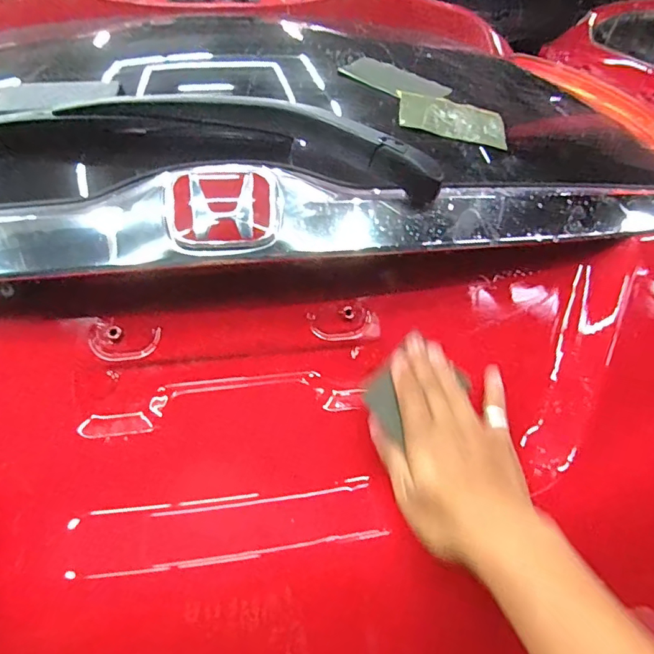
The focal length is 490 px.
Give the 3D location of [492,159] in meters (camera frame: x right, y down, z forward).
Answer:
(0.172, -0.175, 0.510)

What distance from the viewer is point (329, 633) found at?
0.47 meters

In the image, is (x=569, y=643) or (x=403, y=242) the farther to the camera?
(x=403, y=242)

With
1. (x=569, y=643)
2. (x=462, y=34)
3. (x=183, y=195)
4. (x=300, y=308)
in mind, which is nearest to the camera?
(x=569, y=643)

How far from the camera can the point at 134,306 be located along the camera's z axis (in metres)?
0.44

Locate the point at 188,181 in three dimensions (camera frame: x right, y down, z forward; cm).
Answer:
(-11.6, -12.1, 40.9)

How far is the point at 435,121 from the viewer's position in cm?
52.6

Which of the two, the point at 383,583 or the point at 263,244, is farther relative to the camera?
the point at 383,583

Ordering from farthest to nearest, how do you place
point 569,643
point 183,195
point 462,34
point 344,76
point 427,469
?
point 462,34, point 344,76, point 183,195, point 427,469, point 569,643

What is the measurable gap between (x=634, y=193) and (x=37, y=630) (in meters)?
0.72

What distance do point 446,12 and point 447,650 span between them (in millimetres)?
931

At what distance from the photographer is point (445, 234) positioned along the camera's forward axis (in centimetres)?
44.2

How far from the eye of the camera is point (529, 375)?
0.45 m

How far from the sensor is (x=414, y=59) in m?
0.63

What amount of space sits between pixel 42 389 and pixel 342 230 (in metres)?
0.30

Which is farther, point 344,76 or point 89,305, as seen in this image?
point 344,76

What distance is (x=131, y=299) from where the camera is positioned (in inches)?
17.08

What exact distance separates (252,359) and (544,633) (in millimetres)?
294

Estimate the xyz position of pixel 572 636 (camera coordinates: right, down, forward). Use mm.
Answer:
(144, 182, 288)

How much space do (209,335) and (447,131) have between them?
1.079 feet

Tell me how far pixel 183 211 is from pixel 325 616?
40.0 centimetres

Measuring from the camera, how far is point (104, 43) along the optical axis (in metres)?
0.73

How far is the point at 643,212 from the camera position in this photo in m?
0.53
